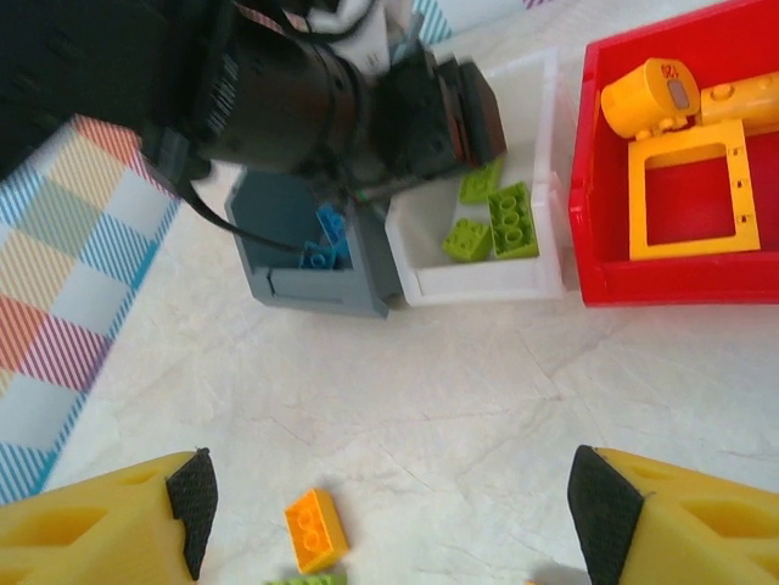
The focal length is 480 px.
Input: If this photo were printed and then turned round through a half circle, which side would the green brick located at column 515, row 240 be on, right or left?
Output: left
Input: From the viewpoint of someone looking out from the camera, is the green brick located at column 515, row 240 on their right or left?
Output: right
